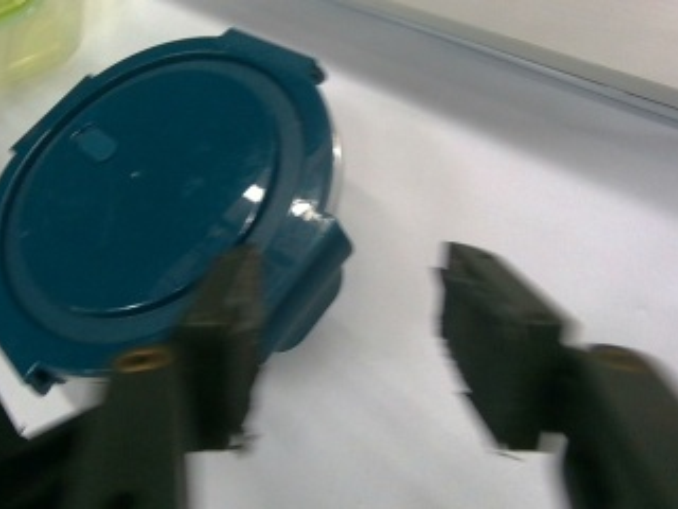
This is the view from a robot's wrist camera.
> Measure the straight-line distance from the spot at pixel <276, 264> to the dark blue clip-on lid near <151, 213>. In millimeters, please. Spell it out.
fifty-four millimetres
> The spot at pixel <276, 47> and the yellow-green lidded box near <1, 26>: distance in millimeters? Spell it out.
two hundred thirty-six millimetres
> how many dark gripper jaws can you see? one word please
two
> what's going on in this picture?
a dark gripper with its jaws open is over a white surface, next to a round container with a dark blue clip-on lid, with part of a yellow-green container in the top left corner.
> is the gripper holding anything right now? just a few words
no, nothing between the jaws
